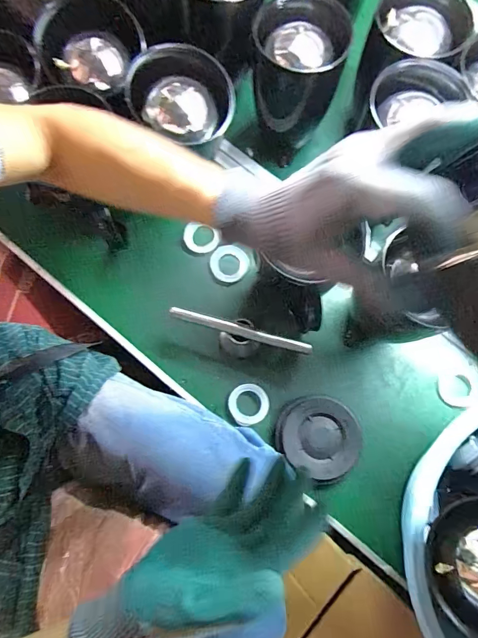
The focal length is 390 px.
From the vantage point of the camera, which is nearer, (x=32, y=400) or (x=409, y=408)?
(x=32, y=400)

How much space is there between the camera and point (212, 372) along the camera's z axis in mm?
588

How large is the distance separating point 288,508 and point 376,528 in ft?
1.074

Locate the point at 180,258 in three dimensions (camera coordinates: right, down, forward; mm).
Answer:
(-96, -98, 637)

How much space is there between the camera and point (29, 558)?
1.435 feet

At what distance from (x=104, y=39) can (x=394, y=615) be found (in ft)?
2.797

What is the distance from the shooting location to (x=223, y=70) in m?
0.498

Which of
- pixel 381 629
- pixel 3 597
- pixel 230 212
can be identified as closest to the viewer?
pixel 230 212

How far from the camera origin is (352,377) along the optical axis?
593 millimetres

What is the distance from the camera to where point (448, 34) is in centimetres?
53.6

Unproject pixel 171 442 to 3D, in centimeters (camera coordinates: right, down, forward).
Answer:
(-8.1, 14.9, 46.4)

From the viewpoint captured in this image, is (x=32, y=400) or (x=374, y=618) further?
(x=374, y=618)

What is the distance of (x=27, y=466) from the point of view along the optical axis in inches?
17.11

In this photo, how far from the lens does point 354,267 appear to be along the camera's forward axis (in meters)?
0.248

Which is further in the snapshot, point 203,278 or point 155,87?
point 203,278

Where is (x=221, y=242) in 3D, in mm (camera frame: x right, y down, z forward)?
(-28, -122, 625)

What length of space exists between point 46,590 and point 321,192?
1.596 feet

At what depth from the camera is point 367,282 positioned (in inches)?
9.87

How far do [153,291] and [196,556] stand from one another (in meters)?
0.439

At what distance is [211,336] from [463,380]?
1.277 feet

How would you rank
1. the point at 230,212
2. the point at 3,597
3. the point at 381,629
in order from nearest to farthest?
the point at 230,212 → the point at 3,597 → the point at 381,629

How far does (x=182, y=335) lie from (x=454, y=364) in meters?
0.422

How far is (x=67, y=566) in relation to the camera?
425 mm
